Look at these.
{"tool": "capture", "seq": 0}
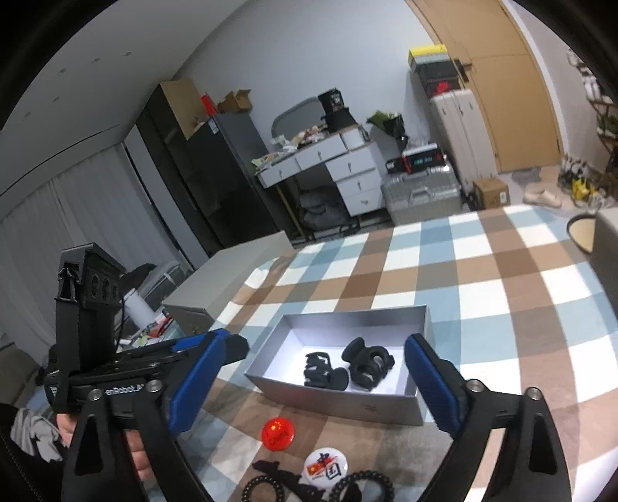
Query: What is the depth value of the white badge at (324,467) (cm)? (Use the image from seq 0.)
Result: 15.9
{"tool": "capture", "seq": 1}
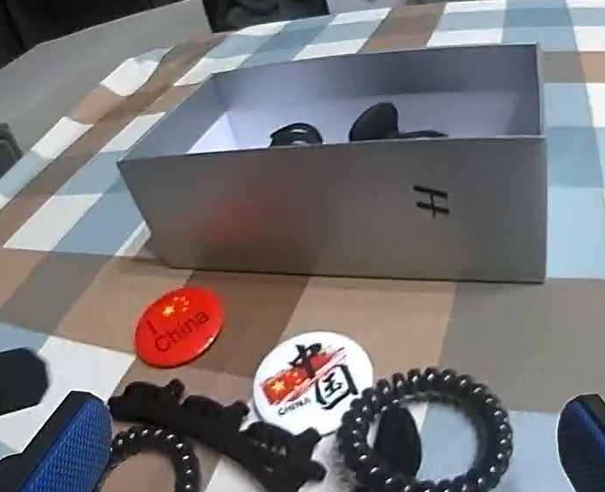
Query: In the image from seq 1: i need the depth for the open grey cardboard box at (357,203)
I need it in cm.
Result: 20.0
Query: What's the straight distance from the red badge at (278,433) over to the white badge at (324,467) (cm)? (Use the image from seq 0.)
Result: 7.0
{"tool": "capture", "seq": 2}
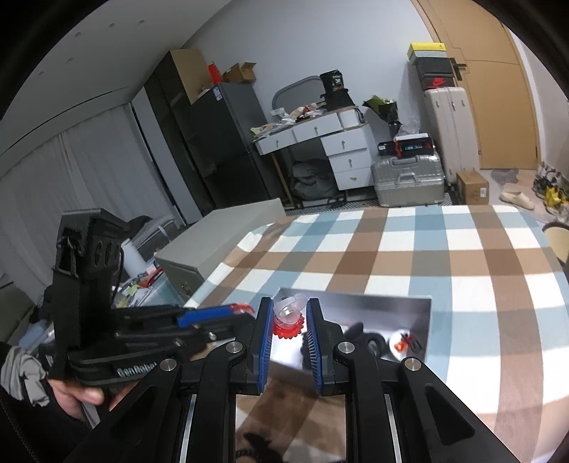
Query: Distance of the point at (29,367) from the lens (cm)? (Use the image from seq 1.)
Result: 15.1
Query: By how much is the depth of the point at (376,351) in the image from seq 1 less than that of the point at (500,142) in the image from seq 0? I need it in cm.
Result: 111.8
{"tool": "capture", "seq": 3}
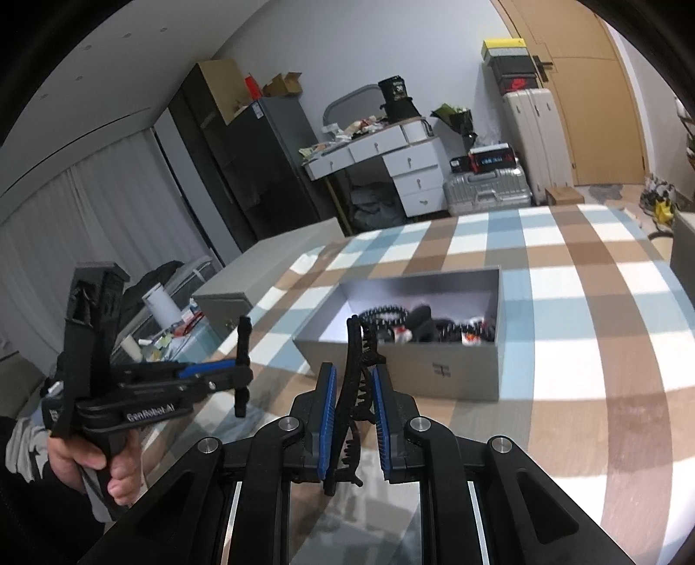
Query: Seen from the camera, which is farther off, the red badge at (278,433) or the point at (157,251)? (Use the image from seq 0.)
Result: point at (157,251)
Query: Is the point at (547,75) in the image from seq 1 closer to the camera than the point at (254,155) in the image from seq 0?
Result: Yes
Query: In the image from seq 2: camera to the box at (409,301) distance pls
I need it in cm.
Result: 18.6
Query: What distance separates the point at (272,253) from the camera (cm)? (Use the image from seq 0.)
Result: 69.1
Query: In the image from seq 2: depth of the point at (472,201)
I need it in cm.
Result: 95.4
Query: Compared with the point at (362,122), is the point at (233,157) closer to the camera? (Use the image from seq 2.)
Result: No
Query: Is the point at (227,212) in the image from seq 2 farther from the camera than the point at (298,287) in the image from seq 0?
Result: Yes
